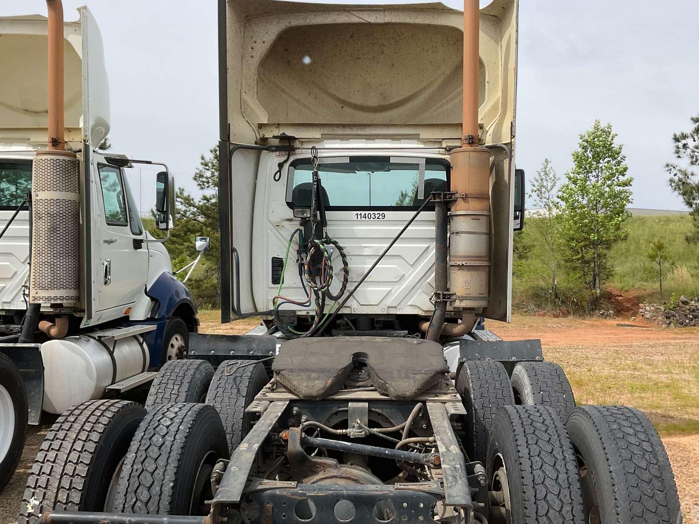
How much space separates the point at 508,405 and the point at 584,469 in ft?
1.61

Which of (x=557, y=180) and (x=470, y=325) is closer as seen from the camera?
(x=470, y=325)

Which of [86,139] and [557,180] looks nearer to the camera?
[86,139]

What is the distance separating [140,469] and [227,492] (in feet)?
1.81

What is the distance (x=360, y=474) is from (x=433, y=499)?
0.62m

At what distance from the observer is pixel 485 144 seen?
19.2 feet

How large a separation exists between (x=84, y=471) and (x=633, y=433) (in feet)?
7.68

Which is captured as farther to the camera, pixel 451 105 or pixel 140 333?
pixel 140 333

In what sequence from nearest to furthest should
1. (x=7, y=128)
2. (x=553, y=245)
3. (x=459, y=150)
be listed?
(x=459, y=150), (x=7, y=128), (x=553, y=245)

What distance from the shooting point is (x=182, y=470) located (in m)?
2.90

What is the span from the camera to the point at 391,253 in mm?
6052

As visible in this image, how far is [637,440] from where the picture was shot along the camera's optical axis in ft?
9.28

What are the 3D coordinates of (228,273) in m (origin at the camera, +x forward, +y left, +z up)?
(6.03, 1.07, -0.10)

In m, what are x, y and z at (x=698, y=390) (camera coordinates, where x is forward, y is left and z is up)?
(9.50, -5.04, -1.85)

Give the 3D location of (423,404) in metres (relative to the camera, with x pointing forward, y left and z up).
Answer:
(3.72, -0.41, -0.79)

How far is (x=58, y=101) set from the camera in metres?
5.97

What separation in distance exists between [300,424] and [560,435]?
4.66ft

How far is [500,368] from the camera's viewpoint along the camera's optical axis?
459 cm

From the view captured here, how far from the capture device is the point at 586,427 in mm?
3021

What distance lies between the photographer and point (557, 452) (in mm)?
2909

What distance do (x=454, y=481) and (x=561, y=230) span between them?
75.7ft

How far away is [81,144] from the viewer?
22.8 feet

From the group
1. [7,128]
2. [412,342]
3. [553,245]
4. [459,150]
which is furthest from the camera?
[553,245]
